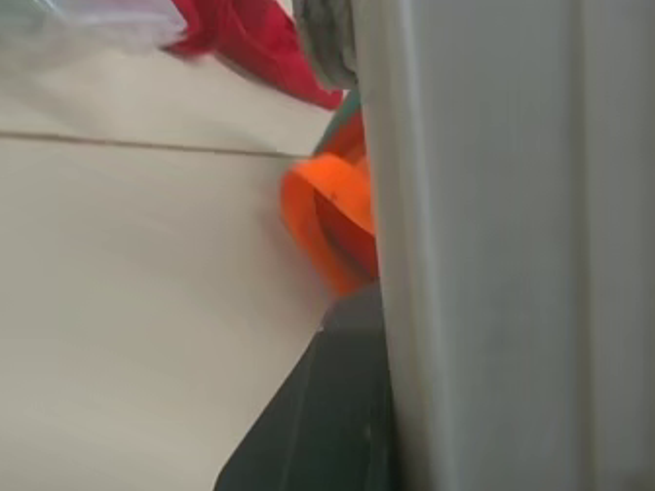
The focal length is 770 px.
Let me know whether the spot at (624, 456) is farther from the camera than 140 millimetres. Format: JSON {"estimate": false}
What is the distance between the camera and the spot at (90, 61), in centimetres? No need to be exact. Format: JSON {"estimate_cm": 38}
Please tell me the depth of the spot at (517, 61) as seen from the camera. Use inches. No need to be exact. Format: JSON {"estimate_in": 2}
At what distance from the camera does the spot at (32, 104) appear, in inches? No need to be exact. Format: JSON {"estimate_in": 13}
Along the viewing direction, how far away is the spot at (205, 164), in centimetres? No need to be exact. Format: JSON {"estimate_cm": 40}
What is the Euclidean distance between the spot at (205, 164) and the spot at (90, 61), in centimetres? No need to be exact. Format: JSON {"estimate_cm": 7}
